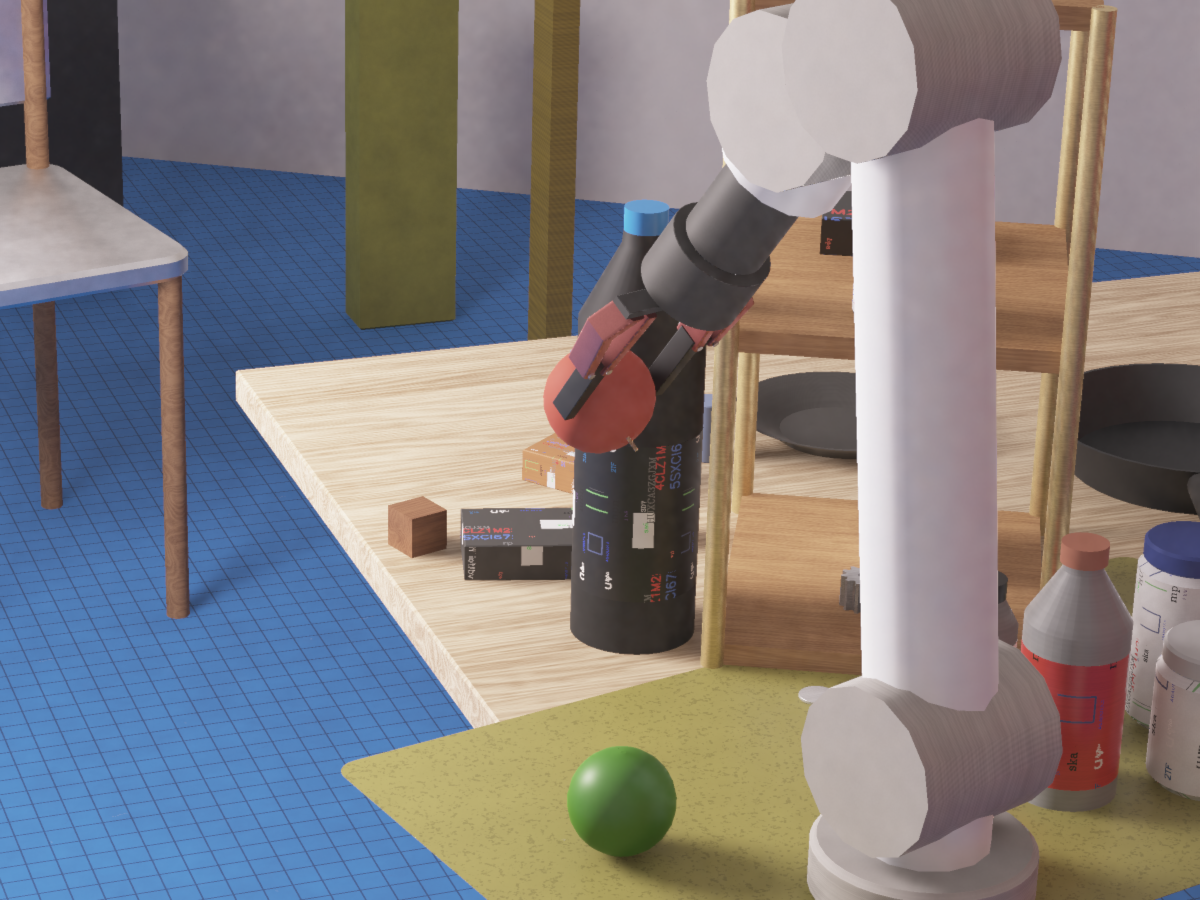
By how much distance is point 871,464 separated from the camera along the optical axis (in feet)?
5.782

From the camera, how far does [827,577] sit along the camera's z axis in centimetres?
225.2

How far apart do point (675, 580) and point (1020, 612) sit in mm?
253

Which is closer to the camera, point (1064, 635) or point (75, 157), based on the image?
point (1064, 635)

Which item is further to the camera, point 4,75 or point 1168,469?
point 4,75

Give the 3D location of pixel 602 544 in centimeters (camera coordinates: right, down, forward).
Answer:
(0.2, 6.5, 213.7)

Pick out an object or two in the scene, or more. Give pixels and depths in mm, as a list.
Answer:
- box (516, 543): 2262 mm

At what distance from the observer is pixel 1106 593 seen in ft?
6.341

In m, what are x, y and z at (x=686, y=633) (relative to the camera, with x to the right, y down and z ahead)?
(0.060, 0.128, 2.178)

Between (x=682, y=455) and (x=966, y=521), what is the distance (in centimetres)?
39.0

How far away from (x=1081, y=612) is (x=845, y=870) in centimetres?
23.6

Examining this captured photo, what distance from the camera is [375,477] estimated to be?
2.441 metres

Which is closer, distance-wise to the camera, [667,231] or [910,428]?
[910,428]

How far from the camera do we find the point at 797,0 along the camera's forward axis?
1.699 m

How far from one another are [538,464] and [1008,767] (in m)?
0.708

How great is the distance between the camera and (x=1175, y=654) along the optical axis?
6.442 ft

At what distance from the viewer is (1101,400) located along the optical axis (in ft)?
8.456

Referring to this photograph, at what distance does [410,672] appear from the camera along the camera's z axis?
363.9cm
